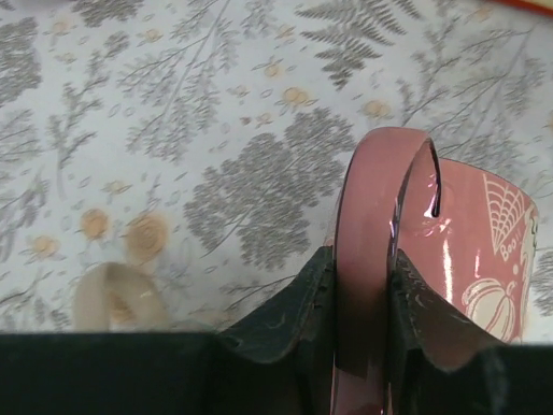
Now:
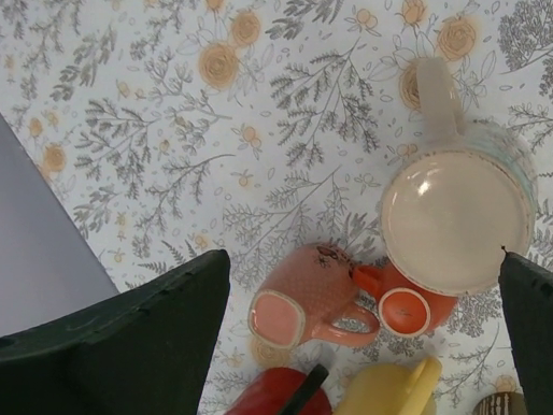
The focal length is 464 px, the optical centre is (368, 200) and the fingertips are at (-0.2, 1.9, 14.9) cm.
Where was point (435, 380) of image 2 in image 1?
out of view
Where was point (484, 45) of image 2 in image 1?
[176, 235]
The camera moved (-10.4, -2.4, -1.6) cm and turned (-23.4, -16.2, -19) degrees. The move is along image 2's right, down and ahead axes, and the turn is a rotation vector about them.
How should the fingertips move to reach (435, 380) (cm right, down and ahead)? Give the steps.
Same point in image 1: out of view, so can't triangulate
Depth by eye ~ 34.6 cm
Right of the camera = (x - centre x) * depth / focal length = (435 - 368) * 34.6 / 464 = 5.0 cm
Down from the camera = (y - centre y) * depth / focal length = (380 - 200) * 34.6 / 464 = 13.4 cm
From the fingertips = (right, down, depth) - fingertips = (5.0, 13.4, 34.6) - (-0.2, 1.9, 14.9) = (5.2, 11.5, 19.7) cm
Between the fingers? no
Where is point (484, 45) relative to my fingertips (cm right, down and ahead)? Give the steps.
Same point in image 1: (176, 235)
Lens distortion: small
Corrected for the turn = (176, 235) rotated by (23.4, 16.2, 19) degrees = (339, 1)
Parallax in x = 339 - 484 = -145 px
Pixels from centre = 339 - 368 = -29 px
Depth = (focal length * move right - pixels from centre * move ahead) / parallax = (464 * (-10.4) - (-29) * (-1.6)) / (-145) = (-4825.6 - 46.4) / (-145) = -4872 / (-145) = 33.6 cm
Right of the camera = (x - centre x) * depth / focal length = (484 - 368) * 33.6 / 464 = 8.4 cm
Down from the camera = (y - centre y) * depth / focal length = (45 - 200) * 33.6 / 464 = -11.2 cm
From the fingertips = (right, down, depth) - fingertips = (8.4, -11.2, 33.6) - (-0.2, 1.9, 14.9) = (8.6, -13.1, 18.7) cm
Between the fingers? no
